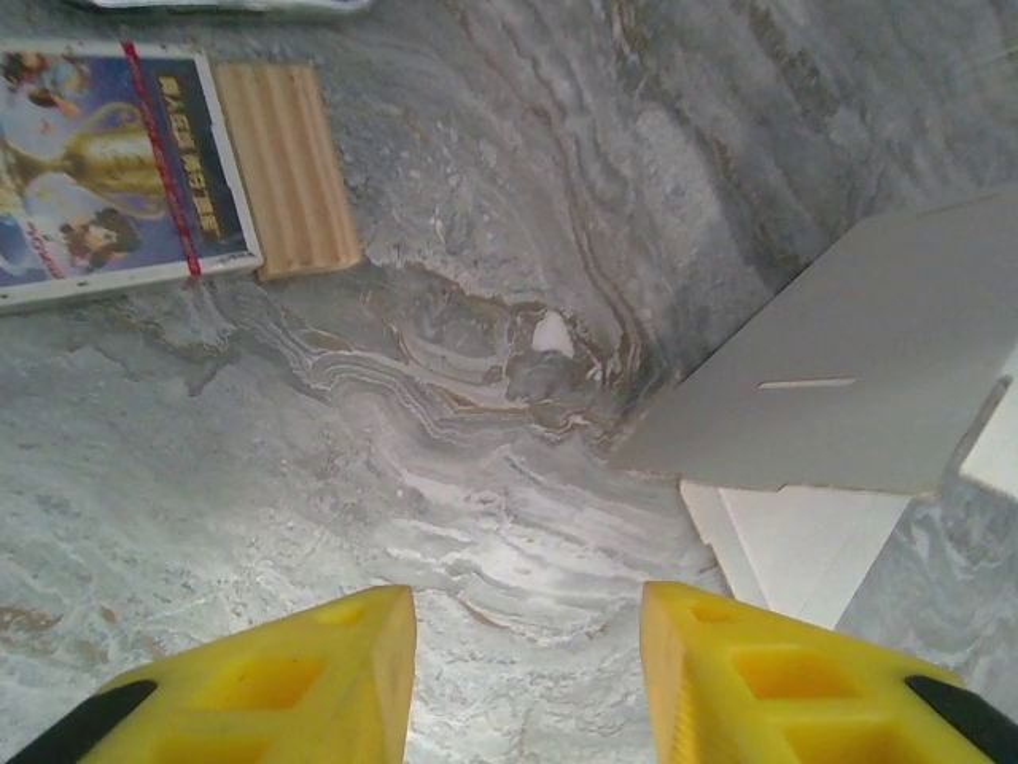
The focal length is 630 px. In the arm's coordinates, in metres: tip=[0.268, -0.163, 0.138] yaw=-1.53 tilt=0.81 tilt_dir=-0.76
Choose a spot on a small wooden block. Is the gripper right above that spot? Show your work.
Small wooden block: at (277, 123)
Where the gripper would land: (286, 523)
Gap right in the picture ~ -0.010 m
Gap up in the picture ~ 0.118 m
Picture right, in the arm's axes = (cos(yaw), sin(yaw)) = (cos(-1.53), sin(-1.53)) = (0.041, -0.999)
Picture up, in the arm's axes = (-sin(yaw), cos(yaw)) = (0.999, 0.041)
Move = gap right * picture right + gap up * picture up = -0.010 * (0.041, -0.999) + 0.118 * (0.999, 0.041) = (0.117, 0.015) m
New position = tip + move = (0.268, -0.163) + (0.117, 0.015) = (0.385, -0.148) m
Distance to move = sqrt(0.117**2 + 0.015**2) = 0.118 m
Lined up (within 0.02 m)? 0.118 >= 0.02, so no
